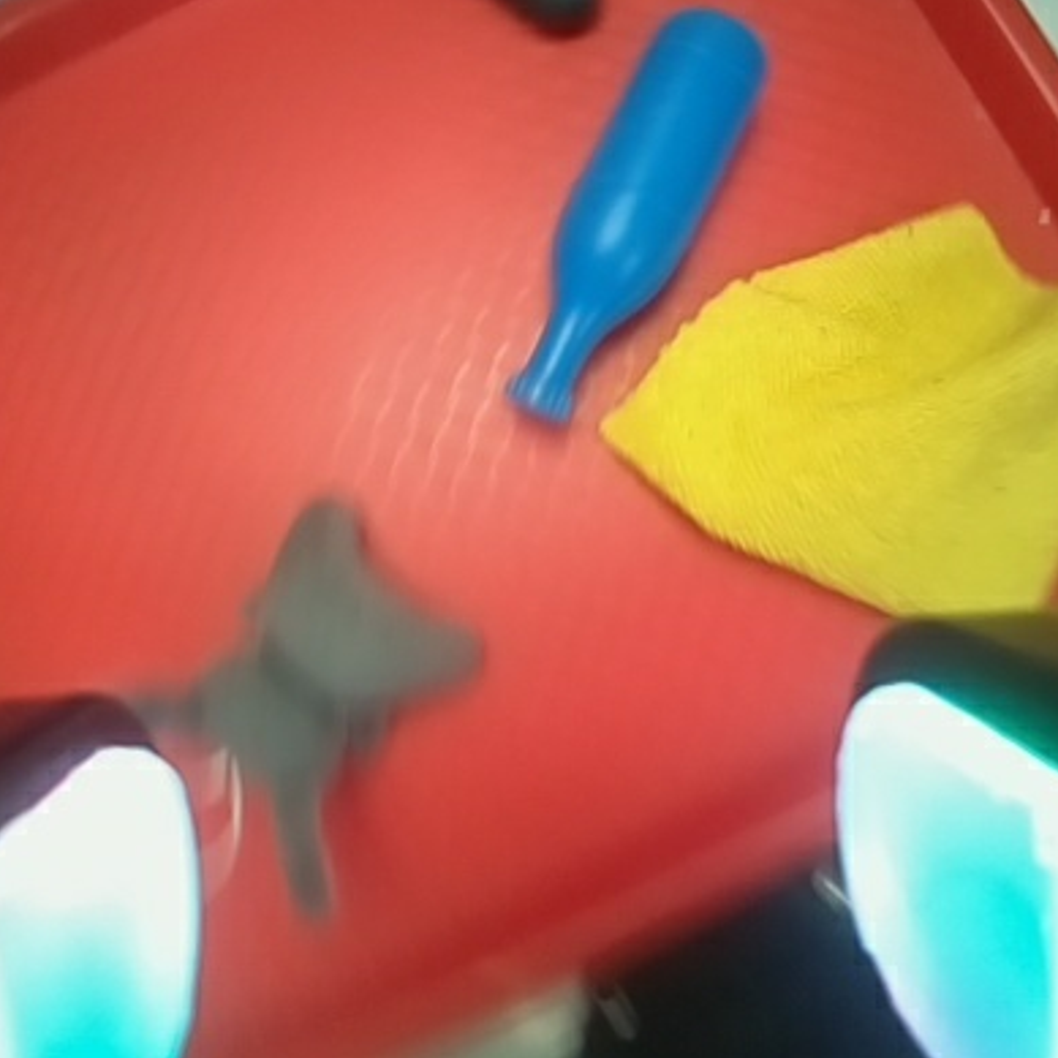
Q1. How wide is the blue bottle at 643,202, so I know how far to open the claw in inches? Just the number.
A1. 1.3

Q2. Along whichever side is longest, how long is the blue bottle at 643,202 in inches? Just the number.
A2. 4.7

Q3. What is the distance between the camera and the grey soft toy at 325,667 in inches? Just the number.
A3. 8.4

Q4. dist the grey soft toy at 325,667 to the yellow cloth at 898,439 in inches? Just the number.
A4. 5.7

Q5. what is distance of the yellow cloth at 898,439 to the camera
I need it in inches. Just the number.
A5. 8.1

